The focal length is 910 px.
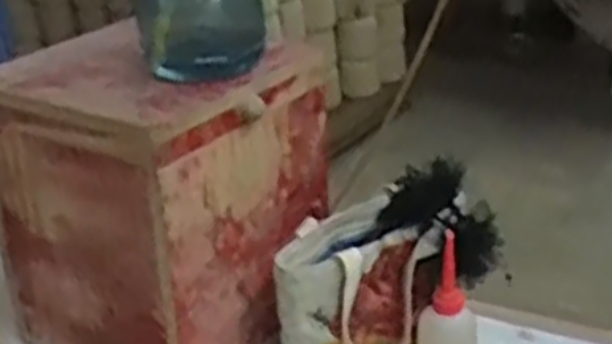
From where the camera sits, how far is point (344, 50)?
285.8 cm

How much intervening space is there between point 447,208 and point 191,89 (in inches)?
10.95

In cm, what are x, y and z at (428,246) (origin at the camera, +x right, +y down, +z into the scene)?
(11.7, 7.1, 85.9)

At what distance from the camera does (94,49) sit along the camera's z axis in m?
0.927

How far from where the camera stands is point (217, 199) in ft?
2.734

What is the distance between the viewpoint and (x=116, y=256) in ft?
2.774

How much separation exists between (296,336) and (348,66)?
2107 millimetres

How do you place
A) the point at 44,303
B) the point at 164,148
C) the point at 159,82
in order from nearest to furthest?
the point at 164,148 < the point at 159,82 < the point at 44,303

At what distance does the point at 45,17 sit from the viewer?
2625 millimetres

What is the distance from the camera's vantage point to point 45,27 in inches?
104.97

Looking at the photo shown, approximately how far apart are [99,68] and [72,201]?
134 mm

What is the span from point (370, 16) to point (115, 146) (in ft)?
6.815

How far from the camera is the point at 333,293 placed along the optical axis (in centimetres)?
82.3

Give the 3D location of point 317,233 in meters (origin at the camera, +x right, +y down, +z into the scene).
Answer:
(0.011, 0.059, 0.877)

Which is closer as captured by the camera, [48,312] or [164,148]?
[164,148]

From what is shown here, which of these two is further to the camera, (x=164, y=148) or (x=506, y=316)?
(x=506, y=316)

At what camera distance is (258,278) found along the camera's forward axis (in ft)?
3.003

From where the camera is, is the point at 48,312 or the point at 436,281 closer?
the point at 436,281

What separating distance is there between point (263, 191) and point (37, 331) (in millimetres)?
306

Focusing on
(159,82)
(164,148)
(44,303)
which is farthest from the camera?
(44,303)

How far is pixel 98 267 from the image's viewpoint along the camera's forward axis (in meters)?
0.868

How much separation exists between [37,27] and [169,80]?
1979 millimetres

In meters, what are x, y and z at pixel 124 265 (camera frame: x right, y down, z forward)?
(-0.167, 0.086, 0.845)
